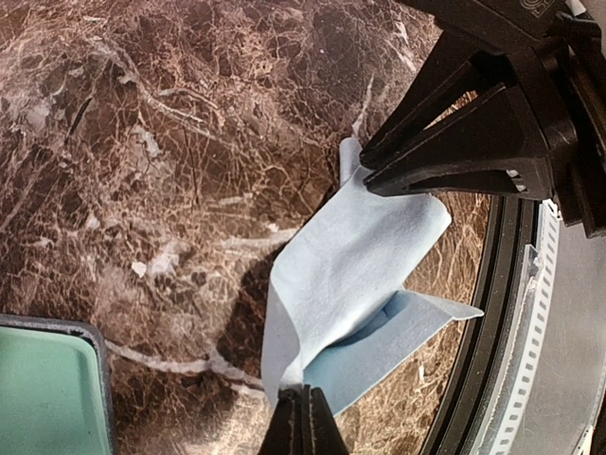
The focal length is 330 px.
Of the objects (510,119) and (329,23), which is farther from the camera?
(329,23)

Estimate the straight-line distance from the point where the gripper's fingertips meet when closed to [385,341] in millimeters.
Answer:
36

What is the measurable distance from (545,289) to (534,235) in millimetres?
50

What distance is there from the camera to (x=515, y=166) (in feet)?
0.267

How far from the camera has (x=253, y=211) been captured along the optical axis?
129mm

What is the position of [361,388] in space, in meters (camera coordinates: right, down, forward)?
(0.023, 0.054, 0.100)

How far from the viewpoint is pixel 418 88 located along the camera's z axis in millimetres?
103

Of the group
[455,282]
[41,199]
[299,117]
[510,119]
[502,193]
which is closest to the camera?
[510,119]

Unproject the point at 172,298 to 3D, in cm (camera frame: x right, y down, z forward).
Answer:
(-4.5, 2.6, 11.3)

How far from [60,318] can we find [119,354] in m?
0.026

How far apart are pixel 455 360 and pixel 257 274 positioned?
0.441 feet

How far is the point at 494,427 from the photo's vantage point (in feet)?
0.582

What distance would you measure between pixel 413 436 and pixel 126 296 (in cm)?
16.5

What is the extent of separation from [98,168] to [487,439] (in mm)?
285

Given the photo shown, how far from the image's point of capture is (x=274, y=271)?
0.408ft

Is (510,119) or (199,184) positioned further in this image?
(199,184)

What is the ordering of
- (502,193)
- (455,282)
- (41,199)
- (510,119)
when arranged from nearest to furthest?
(510,119), (41,199), (502,193), (455,282)

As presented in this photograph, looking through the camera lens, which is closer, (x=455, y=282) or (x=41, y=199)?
(x=41, y=199)

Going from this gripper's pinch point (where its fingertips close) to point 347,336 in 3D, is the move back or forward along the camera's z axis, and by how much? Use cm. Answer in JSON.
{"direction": "forward", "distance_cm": 2.8}

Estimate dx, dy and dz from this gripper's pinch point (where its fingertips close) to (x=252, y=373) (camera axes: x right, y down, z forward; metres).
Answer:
(-0.019, 0.004, 0.028)

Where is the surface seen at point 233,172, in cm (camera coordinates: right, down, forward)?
(-2.5, -2.3, 12.8)

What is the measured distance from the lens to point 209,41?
13.0cm

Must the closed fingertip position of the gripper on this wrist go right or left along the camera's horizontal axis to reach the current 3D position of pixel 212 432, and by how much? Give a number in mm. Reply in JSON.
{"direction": "left", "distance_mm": 36}

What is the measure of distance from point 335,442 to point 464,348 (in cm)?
14.8

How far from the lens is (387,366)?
10.1 centimetres

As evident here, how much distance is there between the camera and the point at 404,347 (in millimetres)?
102

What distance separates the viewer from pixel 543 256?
0.741ft
